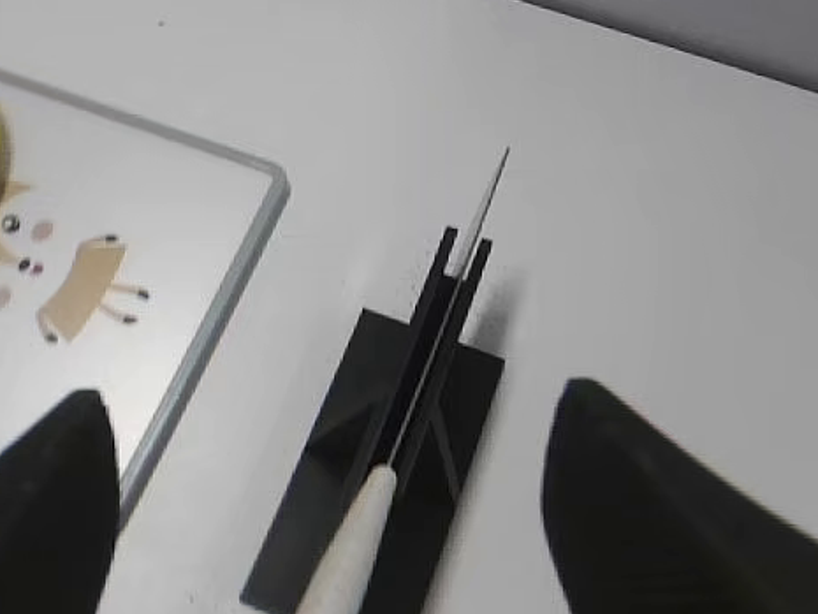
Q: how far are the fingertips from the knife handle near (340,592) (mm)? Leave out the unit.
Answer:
158
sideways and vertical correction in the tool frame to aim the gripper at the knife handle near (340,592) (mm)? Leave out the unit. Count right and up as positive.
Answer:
(3, -123)
